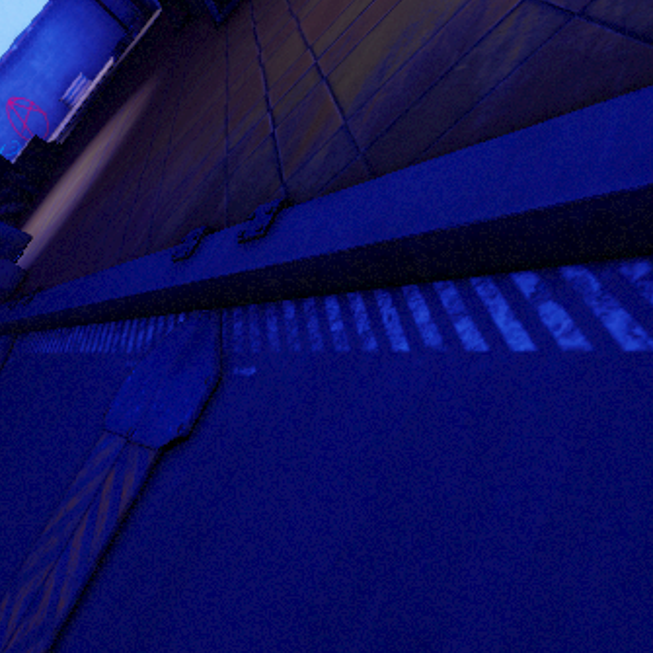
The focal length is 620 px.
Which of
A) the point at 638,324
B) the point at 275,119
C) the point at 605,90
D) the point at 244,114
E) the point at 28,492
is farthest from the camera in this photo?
the point at 244,114

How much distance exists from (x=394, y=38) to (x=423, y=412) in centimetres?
243

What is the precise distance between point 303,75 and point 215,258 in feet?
5.69

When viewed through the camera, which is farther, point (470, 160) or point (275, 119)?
point (275, 119)

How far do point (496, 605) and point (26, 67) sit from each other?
150 feet

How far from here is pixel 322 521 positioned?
5.75ft

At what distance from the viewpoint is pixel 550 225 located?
65.0 inches

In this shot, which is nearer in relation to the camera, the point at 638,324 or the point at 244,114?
the point at 638,324

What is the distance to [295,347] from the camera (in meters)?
2.45

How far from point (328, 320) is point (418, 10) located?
197 cm

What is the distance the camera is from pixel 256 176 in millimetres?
3741

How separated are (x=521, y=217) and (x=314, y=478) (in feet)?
3.16

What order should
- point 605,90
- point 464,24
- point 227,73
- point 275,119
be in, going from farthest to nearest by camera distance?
1. point 227,73
2. point 275,119
3. point 464,24
4. point 605,90

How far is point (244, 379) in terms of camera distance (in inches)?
102

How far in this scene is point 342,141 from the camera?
3069 mm

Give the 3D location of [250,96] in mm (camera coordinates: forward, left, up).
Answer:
(5095, 609, 1823)

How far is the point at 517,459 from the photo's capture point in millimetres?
1416

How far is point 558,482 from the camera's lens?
4.30 ft

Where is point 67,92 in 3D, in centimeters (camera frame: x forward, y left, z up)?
(3954, 1609, 1439)

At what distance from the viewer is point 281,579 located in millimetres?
1728

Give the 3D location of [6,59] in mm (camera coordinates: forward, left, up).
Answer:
(38244, 19132, 15861)

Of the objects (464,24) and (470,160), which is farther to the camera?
(464,24)

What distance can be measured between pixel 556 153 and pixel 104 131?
13.0 meters
